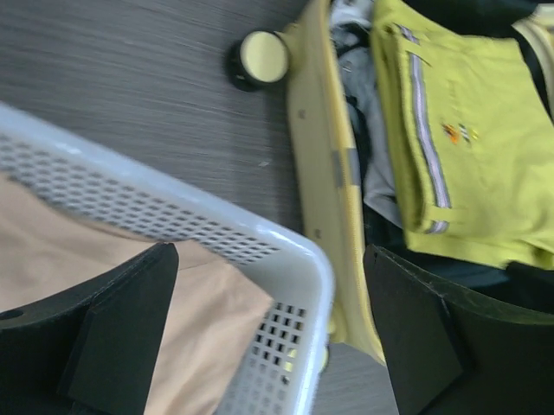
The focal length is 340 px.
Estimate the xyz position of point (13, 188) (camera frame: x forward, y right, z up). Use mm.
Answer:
(239, -188, 15)

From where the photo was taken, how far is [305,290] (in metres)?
0.271

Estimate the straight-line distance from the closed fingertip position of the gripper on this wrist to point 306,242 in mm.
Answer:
117

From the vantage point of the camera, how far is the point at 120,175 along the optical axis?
0.689ft

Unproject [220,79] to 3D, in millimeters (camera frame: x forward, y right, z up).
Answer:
(361, -61, 139)

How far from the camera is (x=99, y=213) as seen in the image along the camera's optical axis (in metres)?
0.265

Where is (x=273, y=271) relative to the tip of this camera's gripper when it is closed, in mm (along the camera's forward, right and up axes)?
(144, 0, -36)

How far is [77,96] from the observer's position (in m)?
0.296

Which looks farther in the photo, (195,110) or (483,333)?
(195,110)

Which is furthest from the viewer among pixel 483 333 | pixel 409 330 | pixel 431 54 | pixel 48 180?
pixel 431 54

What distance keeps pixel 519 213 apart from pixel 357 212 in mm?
206

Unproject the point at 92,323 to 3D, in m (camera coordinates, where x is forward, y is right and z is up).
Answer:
(0.079, -0.043, -0.027)

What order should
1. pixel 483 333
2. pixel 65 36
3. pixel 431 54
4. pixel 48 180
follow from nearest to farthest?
pixel 483 333, pixel 48 180, pixel 65 36, pixel 431 54

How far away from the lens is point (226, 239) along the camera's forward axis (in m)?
0.265

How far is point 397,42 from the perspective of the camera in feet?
1.038

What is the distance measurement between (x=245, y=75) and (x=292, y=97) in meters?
0.055

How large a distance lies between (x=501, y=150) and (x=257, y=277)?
314mm

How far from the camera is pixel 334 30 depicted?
0.355 m

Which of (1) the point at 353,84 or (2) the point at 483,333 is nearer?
(2) the point at 483,333

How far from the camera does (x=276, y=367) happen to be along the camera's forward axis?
0.266m

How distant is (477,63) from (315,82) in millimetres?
241

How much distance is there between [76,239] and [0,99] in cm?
13.0

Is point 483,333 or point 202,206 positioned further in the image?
point 202,206

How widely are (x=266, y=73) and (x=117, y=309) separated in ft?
0.955

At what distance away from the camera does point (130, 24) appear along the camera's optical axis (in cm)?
32.5

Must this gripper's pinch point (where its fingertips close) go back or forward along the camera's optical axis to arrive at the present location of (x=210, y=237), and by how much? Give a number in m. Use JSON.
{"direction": "forward", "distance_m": 0.118}

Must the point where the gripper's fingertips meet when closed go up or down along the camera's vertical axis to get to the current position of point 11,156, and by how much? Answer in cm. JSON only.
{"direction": "up", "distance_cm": 5.2}
